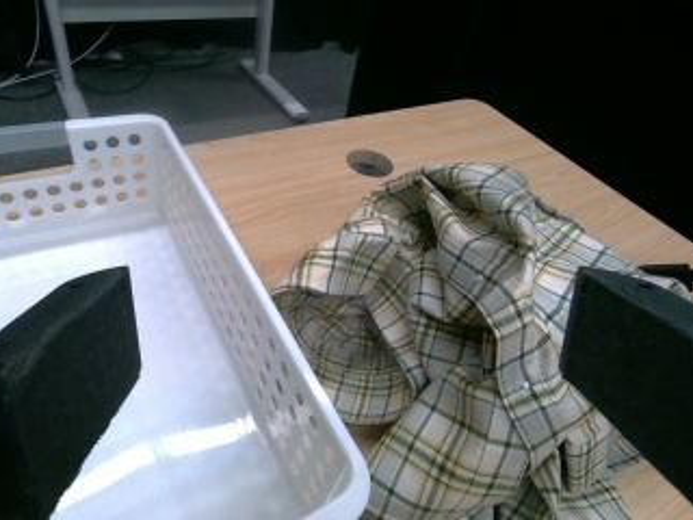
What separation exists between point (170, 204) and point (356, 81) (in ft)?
3.959

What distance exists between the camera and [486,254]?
0.240 meters

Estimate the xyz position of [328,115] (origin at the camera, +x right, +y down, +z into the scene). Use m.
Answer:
(-0.074, -0.550, 1.797)

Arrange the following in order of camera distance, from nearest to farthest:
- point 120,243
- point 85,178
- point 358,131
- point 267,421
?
point 267,421
point 85,178
point 120,243
point 358,131

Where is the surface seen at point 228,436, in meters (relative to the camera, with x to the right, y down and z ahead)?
(-0.067, 0.100, 0.261)

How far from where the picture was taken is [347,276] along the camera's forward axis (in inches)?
10.85

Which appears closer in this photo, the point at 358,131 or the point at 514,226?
the point at 514,226

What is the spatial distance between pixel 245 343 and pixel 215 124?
147.7 centimetres

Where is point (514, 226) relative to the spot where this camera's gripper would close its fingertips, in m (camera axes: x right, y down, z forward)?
(0.080, -0.023, 0.115)

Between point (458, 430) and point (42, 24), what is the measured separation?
1.908m

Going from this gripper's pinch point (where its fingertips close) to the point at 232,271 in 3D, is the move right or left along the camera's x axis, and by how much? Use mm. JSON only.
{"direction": "left", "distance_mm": 62}

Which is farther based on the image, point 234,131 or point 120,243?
point 234,131

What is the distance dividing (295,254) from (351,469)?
0.215m

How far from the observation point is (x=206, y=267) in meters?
0.298

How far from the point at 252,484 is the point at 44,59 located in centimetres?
189.4

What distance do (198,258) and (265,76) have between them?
1.716 meters

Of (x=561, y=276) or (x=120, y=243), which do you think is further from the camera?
(x=120, y=243)

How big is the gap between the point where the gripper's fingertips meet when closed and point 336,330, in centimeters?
21.1

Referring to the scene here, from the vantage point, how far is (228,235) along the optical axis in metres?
0.258

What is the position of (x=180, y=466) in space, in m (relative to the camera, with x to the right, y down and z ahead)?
(-0.089, 0.111, 0.244)

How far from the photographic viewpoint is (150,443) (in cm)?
24.8

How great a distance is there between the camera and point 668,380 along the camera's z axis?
0.074 meters

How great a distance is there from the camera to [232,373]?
0.289 metres

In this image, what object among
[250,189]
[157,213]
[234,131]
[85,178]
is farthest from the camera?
[234,131]

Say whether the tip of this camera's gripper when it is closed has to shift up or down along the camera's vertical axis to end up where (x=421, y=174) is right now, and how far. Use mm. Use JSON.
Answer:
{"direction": "up", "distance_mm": 60}

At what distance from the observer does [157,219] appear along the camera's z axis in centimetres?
36.6

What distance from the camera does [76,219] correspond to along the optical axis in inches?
13.18
